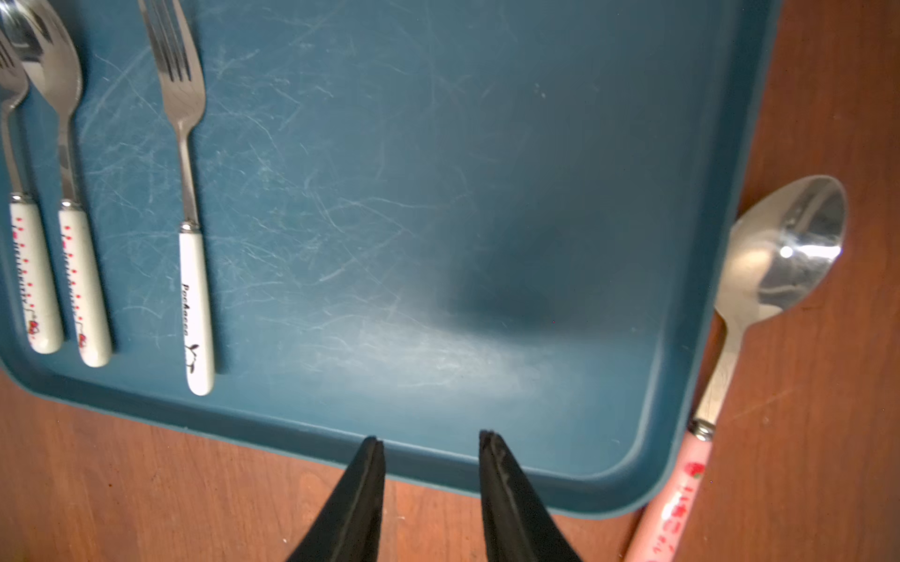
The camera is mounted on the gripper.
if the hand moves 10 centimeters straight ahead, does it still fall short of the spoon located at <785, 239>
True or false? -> False.
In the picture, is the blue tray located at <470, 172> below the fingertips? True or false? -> False.
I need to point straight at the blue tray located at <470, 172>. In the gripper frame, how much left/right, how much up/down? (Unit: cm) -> It's 1.3 centimeters to the right and 6.5 centimeters up in the gripper's frame.
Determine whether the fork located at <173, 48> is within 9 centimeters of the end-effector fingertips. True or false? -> False.
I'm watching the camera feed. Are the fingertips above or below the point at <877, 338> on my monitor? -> In the photo, the fingertips are below the point at <877, 338>.
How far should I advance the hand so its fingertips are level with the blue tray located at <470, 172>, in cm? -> About 7.6 centimeters along the axis.
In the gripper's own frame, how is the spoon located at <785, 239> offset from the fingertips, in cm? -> In the gripper's frame, the offset from the fingertips to the spoon located at <785, 239> is 11.9 centimeters to the right, 5.0 centimeters up and 4.0 centimeters forward.
